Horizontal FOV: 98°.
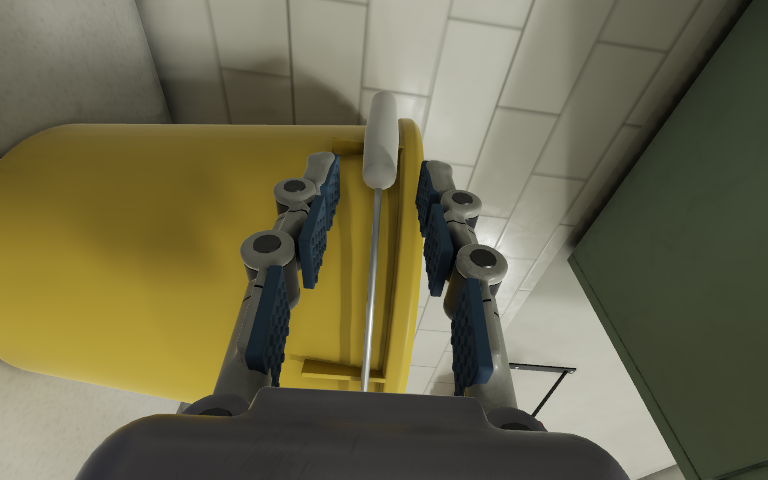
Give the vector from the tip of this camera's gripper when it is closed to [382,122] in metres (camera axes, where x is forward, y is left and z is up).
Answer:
(0.056, -0.002, 0.052)

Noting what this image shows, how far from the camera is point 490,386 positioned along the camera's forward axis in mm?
75

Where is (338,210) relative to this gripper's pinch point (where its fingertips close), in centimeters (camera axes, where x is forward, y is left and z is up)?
(5.2, 2.4, 0.0)

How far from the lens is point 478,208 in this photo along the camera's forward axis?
0.391ft

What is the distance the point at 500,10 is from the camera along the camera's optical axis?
1.023ft

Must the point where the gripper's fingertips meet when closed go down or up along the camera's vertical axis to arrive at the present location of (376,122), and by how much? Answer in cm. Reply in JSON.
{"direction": "up", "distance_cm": 5.2}

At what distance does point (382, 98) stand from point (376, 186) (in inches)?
2.96

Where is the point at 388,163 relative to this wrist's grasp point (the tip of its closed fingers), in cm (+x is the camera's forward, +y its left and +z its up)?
(3.4, -0.5, 2.3)

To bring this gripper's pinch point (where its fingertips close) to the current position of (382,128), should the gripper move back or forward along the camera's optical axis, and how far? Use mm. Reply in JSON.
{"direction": "forward", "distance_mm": 52}

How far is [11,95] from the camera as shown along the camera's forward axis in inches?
8.40

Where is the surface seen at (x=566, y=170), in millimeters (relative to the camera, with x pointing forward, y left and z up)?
(424, -232, 88)

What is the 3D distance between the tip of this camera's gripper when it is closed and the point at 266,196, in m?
0.087

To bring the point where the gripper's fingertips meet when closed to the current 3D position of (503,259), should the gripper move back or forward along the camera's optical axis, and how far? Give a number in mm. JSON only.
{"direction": "back", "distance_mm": 41}

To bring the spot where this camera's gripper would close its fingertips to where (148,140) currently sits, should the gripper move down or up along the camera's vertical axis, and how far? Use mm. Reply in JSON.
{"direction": "up", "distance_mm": 50}

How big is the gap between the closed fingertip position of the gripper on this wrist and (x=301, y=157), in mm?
95

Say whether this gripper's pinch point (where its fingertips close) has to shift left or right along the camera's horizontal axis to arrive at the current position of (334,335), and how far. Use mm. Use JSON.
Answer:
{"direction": "left", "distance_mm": 25}

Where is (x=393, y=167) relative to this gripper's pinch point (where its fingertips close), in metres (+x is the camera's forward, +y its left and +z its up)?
(0.036, -0.007, 0.022)

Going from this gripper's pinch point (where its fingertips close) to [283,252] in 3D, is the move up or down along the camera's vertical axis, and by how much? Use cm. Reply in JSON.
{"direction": "down", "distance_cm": 2.0}
